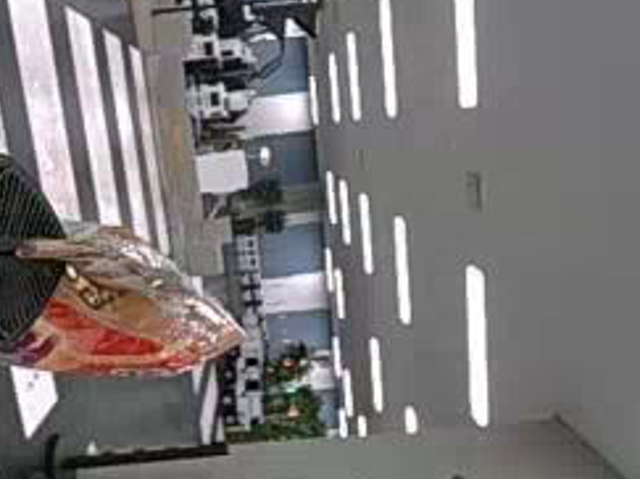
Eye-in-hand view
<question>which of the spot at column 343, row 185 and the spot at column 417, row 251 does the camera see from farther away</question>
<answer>the spot at column 343, row 185</answer>
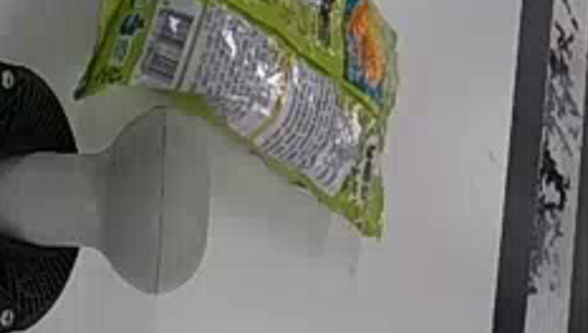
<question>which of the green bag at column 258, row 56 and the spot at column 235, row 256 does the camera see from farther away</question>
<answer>the spot at column 235, row 256</answer>
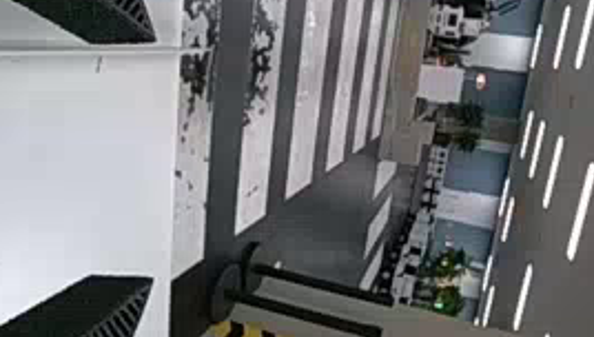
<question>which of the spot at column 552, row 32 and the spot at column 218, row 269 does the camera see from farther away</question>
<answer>the spot at column 552, row 32</answer>
